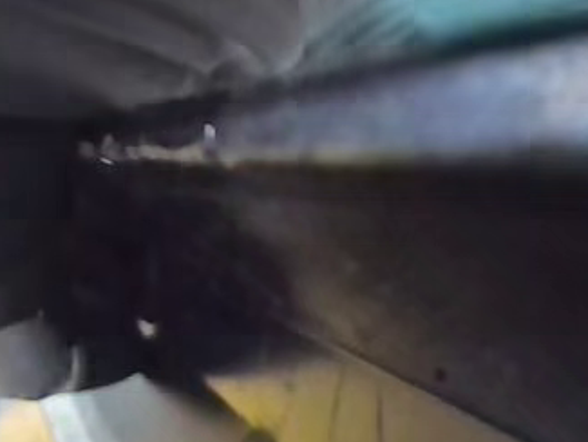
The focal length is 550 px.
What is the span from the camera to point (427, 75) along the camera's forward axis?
72 mm

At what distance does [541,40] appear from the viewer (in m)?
0.091

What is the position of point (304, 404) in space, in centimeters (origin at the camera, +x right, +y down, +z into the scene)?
(0.2, 2.8, 8.0)

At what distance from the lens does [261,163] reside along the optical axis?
7.2 cm

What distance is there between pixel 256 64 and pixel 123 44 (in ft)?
0.054

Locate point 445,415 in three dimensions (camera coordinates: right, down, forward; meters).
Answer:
(0.021, 0.026, 0.071)

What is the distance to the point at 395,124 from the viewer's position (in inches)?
3.52

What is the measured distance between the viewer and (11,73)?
49mm

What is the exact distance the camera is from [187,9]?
50mm

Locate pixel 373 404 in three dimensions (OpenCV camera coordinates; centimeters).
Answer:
(1.2, 2.6, 7.6)

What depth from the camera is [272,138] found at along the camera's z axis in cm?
7.0

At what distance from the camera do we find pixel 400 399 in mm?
74

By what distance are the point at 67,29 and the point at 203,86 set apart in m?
0.019

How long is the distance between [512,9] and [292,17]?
0.169 feet

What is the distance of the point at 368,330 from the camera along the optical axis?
0.258 feet
